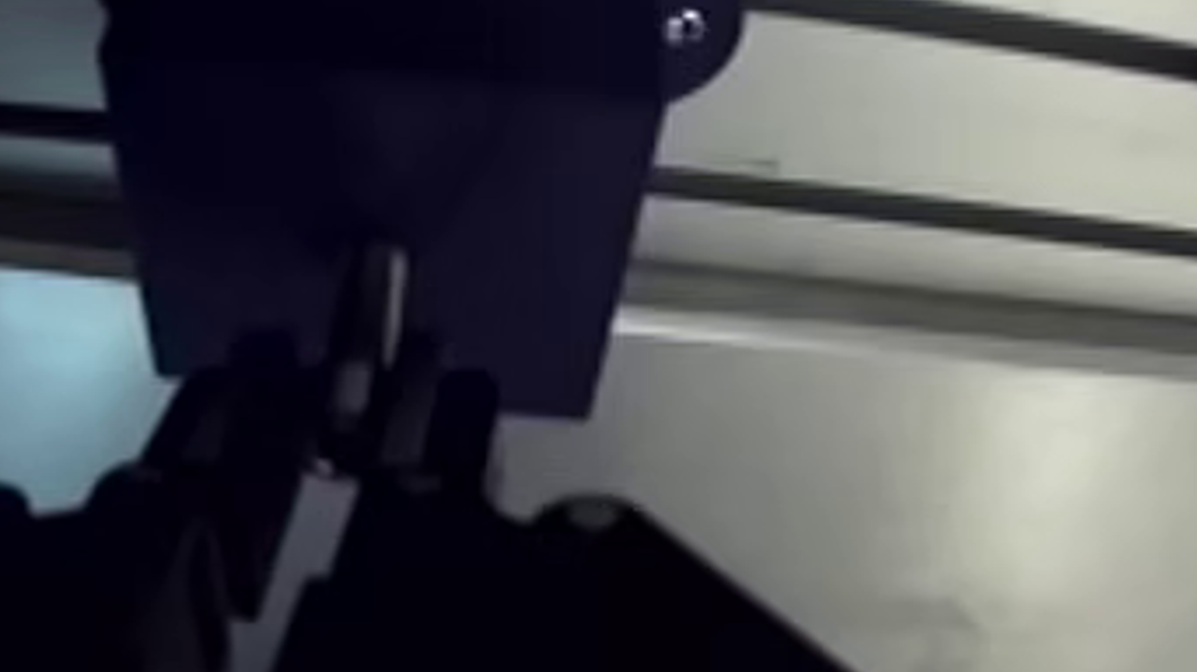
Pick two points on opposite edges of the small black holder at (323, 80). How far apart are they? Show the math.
True span ≈ 7.4 cm
Edge pixels: (104, 56), (661, 118)
Span in pixels = √((661 - 104)² + (118 - 56)²) = 560 px
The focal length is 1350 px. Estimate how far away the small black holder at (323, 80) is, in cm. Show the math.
Distance = focal length × true span / span in pixels = 1350 × 7.4 / 560 = 17.8 cm
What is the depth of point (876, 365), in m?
0.30
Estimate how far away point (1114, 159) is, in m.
0.27
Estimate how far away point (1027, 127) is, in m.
0.27
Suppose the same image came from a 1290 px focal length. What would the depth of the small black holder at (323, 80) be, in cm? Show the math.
Distance = focal length × true span / span in pixels = 1290 × 7.4 / 560 = 17.0 cm
